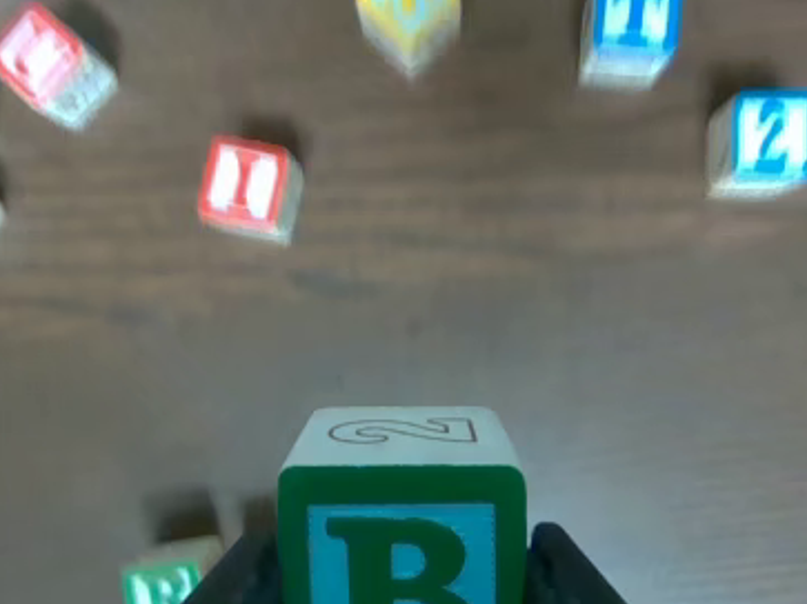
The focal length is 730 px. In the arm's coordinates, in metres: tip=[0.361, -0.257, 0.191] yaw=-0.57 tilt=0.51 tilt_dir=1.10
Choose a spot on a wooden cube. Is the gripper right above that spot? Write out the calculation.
Wooden cube: at (401, 494)
Going straight down, the gripper lands at: (383, 568)
Error right in the picture ≈ 0.003 m
Error up in the picture ≈ 0.014 m
Picture right, in the arm's axes = (cos(yaw), sin(yaw)) = (cos(-0.57), sin(-0.57)) = (0.842, -0.540)
Picture up, in the arm's axes = (-sin(yaw), cos(yaw)) = (0.540, 0.842)
Move = error right × picture right + error up × picture up = 0.003 × (0.842, -0.540) + 0.014 × (0.540, 0.842) = (0.010, 0.010) m
New position = tip + move = (0.361, -0.257) + (0.010, 0.010) = (0.371, -0.247) m
Length of the move = √(0.010² + 0.010²) = 0.014 m
Lined up (within 0.02 m)? 0.014 < 0.02, so yes
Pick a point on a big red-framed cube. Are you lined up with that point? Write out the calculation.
Big red-framed cube: at (247, 203)
Going straight down, the gripper lands at: (383, 568)
Error right in the picture ≈ -0.061 m
Error up in the picture ≈ 0.083 m
Picture right, in the arm's axes = (cos(yaw), sin(yaw)) = (cos(-0.57), sin(-0.57)) = (0.842, -0.540)
Picture up, in the arm's axes = (-sin(yaw), cos(yaw)) = (0.540, 0.842)
Move = error right × picture right + error up × picture up = -0.061 × (0.842, -0.540) + 0.083 × (0.540, 0.842) = (-0.007, 0.103) m
New position = tip + move = (0.361, -0.257) + (-0.007, 0.103) = (0.354, -0.154) m
Length of the move = √((-0.007)² + 0.103²) = 0.103 m
Lined up (within 0.02 m)? 0.103 ≥ 0.02, so no
